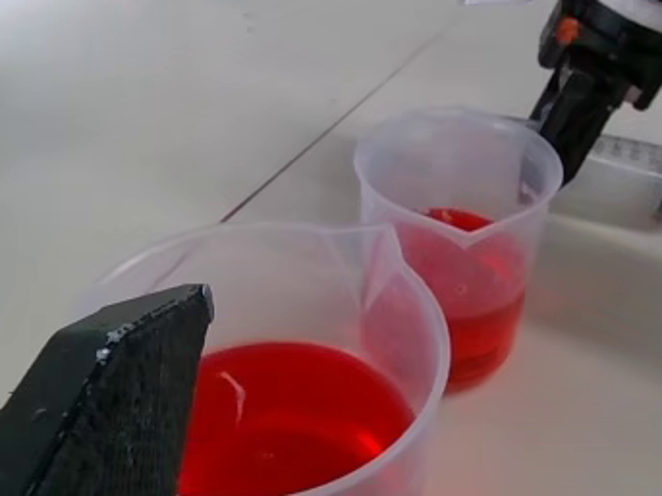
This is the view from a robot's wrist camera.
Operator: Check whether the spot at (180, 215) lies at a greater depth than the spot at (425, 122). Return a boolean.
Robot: true
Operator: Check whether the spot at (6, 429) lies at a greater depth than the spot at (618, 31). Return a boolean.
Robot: false
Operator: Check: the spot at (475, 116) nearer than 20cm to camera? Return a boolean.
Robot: false
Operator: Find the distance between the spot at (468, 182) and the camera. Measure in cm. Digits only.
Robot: 30.7
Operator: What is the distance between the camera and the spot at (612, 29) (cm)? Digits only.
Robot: 31.4
